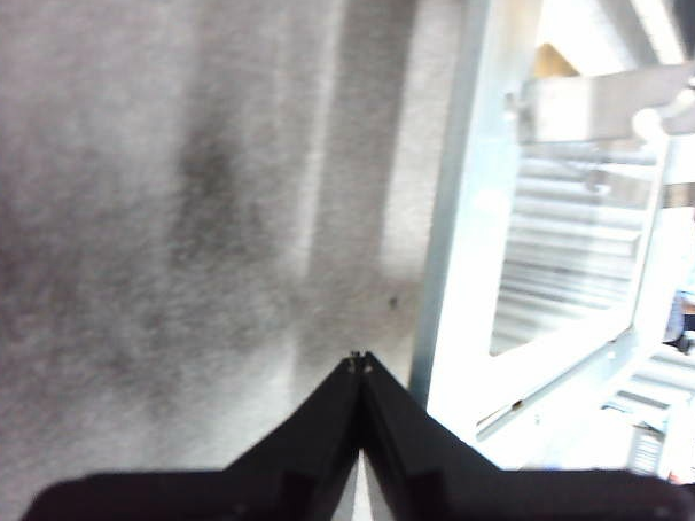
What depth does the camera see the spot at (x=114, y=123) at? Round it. 9 centimeters
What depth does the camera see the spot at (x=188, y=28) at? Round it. 10 centimeters
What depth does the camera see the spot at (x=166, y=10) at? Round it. 10 centimeters
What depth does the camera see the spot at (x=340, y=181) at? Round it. 14 centimeters
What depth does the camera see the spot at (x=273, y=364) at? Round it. 14 centimeters
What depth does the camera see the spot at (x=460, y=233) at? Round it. 11 centimeters
